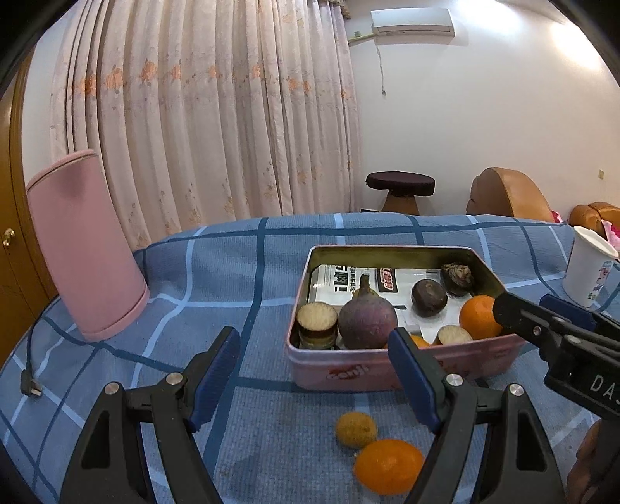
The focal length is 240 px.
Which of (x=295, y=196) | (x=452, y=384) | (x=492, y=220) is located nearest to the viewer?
(x=452, y=384)

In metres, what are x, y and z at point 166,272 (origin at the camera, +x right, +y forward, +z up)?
(-0.218, 0.310, -0.008)

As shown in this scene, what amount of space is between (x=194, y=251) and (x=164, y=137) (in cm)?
83.0

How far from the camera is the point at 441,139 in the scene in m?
1.86

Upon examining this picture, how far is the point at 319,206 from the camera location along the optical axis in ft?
6.35

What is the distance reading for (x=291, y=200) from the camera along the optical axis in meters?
1.52

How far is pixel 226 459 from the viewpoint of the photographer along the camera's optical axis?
0.11 meters

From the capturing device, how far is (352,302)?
0.608 ft

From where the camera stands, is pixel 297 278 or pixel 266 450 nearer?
pixel 266 450

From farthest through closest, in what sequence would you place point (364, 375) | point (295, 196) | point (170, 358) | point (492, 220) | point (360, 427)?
point (295, 196)
point (492, 220)
point (170, 358)
point (364, 375)
point (360, 427)

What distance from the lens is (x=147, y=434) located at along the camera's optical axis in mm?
120

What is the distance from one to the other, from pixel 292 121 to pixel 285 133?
14.3 centimetres

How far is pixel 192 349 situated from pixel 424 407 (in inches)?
8.46

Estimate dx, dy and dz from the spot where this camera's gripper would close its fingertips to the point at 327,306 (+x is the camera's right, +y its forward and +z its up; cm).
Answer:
(1.3, 7.3, 0.1)

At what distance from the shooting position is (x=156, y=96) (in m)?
0.61

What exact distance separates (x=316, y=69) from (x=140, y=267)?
199.9cm

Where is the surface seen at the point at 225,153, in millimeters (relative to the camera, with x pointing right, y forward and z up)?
(-444, 1060, 578)

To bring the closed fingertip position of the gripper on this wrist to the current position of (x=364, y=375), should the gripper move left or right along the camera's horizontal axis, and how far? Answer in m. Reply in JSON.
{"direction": "right", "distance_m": 0.037}

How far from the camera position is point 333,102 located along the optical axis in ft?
5.67

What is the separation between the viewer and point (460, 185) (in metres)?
1.99

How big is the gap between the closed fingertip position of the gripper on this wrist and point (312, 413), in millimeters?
75

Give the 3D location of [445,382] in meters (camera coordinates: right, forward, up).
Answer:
(0.048, 0.069, -0.041)

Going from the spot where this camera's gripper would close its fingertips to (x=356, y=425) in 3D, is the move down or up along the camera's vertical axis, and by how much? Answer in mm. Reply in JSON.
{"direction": "down", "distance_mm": 63}

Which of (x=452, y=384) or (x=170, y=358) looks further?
(x=170, y=358)

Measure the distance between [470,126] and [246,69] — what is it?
202.8cm

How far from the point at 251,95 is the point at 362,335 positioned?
1332 millimetres

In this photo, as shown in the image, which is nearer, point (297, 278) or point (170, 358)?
point (170, 358)
